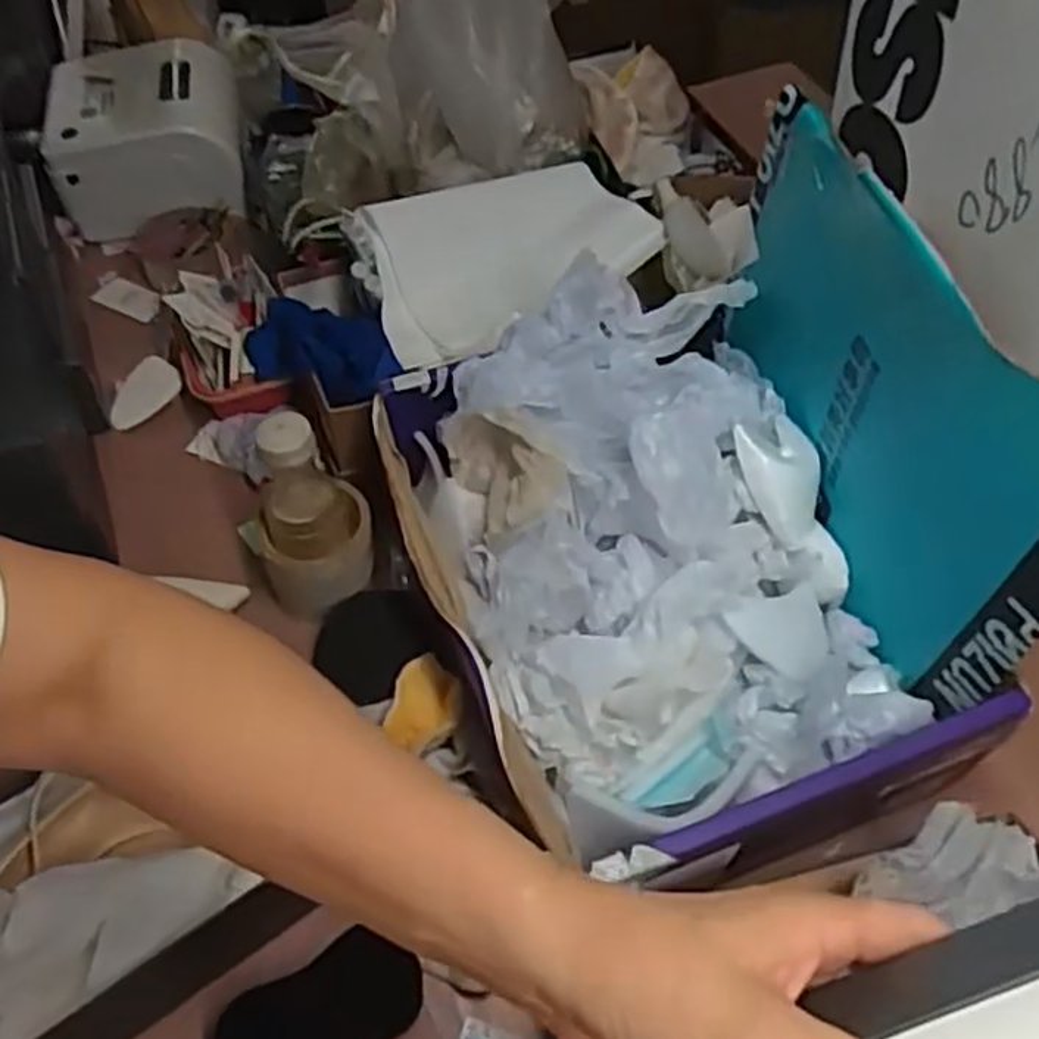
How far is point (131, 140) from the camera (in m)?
0.946
